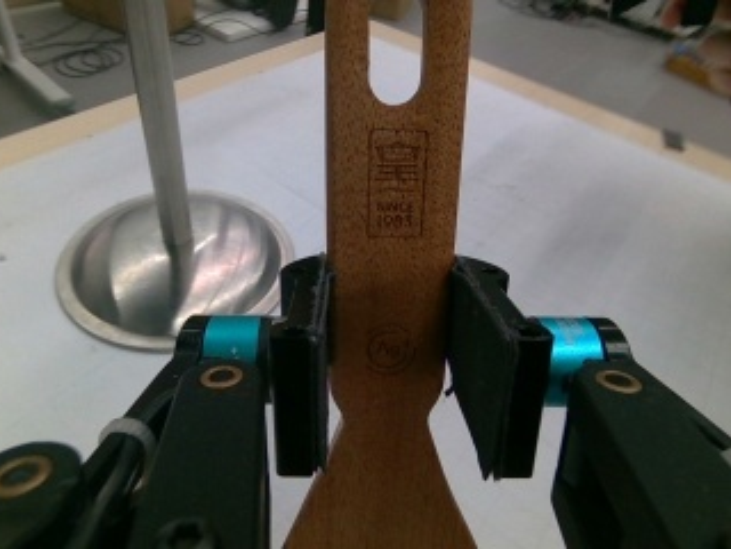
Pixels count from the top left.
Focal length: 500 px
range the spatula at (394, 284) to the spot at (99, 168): 0.365 meters.
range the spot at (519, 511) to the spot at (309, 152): 0.322 meters.
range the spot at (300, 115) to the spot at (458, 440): 0.346 meters.
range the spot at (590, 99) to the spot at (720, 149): 0.557 meters.
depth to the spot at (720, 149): 2.102 meters.
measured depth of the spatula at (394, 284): 0.097 meters.
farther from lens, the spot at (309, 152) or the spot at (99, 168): The spot at (309, 152).
